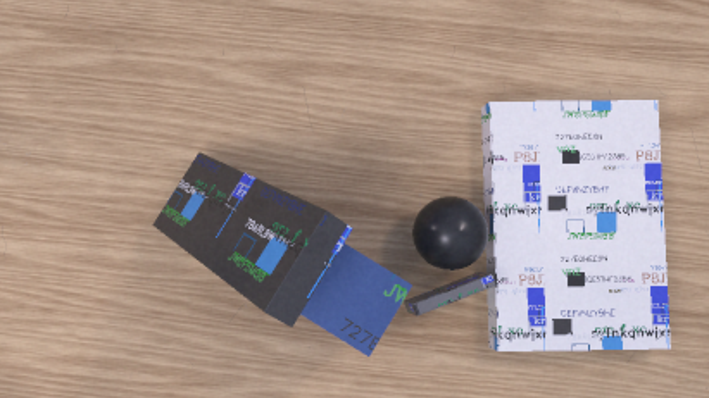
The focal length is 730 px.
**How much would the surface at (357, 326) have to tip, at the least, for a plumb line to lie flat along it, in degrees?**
90

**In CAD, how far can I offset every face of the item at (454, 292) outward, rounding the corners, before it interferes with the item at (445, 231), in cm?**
1.0

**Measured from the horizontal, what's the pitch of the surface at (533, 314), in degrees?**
0

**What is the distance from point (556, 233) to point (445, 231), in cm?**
9.8

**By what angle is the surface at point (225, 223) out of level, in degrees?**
55

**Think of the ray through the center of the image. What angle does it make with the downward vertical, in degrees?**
8

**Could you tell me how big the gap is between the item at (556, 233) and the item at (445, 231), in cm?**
0.7

